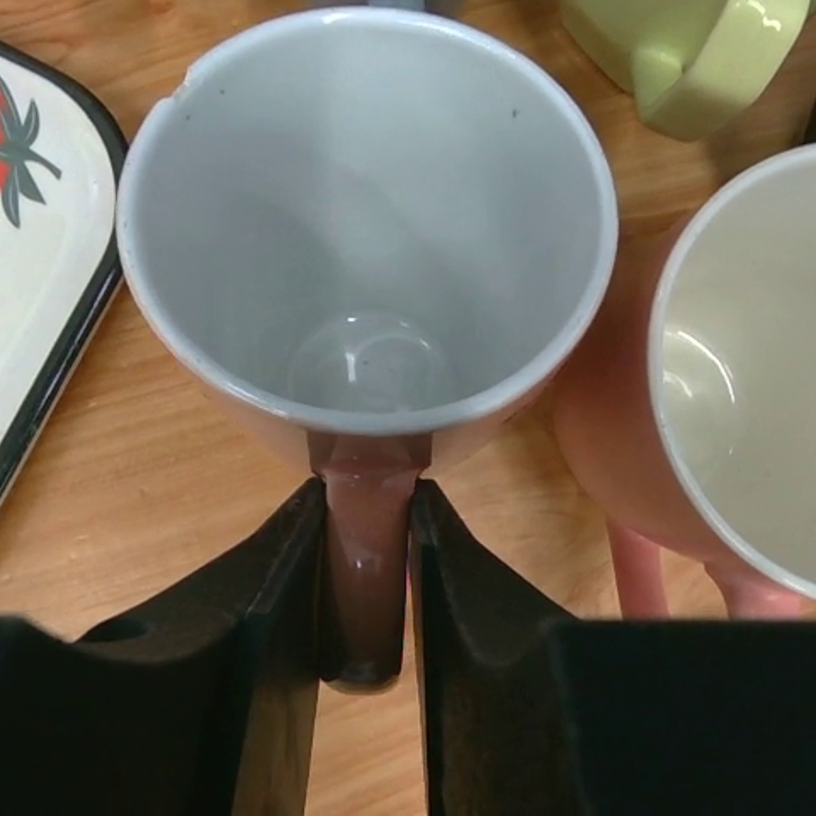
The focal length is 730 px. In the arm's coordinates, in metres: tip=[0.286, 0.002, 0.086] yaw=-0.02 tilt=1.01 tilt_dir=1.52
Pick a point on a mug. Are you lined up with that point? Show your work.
Mug: at (368, 213)
Where the gripper would land if it went straight down: (370, 499)
Gap right in the picture ≈ -0.001 m
Gap up in the picture ≈ 0.060 m
Picture right, in the arm's axes = (cos(yaw), sin(yaw)) = (cos(-0.02), sin(-0.02)) = (1.000, -0.020)
Picture up, in the arm's axes = (-sin(yaw), cos(yaw)) = (0.020, 1.000)
Move = gap right × picture right + gap up × picture up = -0.001 × (1.000, -0.020) + 0.060 × (0.020, 1.000) = (0.000, 0.060) m
Goal = tip + move = (0.286, 0.002) + (0.000, 0.060) = (0.286, 0.062) m
Distance to move = √(0.000² + 0.060²) = 0.060 m
Lined up (within 0.02 m)? 0.060 ≥ 0.02, so no
